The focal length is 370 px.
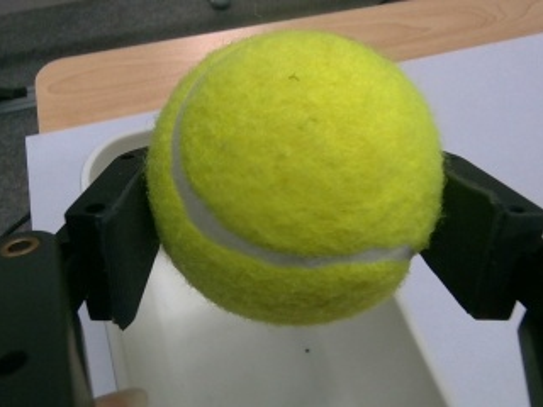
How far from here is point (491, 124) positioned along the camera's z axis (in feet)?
0.961

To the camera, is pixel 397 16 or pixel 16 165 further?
pixel 16 165

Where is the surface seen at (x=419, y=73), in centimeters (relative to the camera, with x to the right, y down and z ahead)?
(12.5, -10.9, 31.3)

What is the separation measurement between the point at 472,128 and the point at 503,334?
156 mm

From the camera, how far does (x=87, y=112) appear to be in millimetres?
289

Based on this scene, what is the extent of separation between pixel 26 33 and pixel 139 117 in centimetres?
130.4

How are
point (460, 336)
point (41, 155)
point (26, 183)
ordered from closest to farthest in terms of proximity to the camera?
1. point (460, 336)
2. point (41, 155)
3. point (26, 183)

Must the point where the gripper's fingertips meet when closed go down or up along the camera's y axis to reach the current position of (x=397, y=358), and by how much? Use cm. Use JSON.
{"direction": "down", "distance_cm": 6.4}

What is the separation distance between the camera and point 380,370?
0.518 ft

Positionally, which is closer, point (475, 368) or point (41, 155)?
point (475, 368)

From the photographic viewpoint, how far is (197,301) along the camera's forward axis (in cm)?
21.3

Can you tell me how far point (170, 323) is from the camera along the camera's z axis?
0.208 metres

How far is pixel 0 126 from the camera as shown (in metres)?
1.026

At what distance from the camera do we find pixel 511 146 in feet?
0.933

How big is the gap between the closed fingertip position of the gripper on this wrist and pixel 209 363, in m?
0.136

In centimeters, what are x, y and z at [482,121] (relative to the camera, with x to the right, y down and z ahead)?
(16.7, -6.5, 29.4)

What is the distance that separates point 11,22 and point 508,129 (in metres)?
1.532

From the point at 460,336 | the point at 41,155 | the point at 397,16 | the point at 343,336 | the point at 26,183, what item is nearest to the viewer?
the point at 343,336

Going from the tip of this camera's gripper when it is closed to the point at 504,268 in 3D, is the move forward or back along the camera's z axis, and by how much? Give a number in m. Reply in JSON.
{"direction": "back", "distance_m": 0.032}

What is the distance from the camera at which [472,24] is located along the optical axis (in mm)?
388

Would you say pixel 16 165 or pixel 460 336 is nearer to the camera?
pixel 460 336

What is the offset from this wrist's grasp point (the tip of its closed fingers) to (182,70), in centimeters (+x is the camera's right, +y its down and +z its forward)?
(-7.9, -11.2, 21.1)

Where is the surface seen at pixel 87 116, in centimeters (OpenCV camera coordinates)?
(-14.7, -7.0, 28.8)

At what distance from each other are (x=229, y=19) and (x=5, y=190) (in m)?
0.934

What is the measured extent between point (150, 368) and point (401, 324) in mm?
133

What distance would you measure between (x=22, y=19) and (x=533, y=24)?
1.484 meters

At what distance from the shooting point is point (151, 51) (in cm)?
32.6
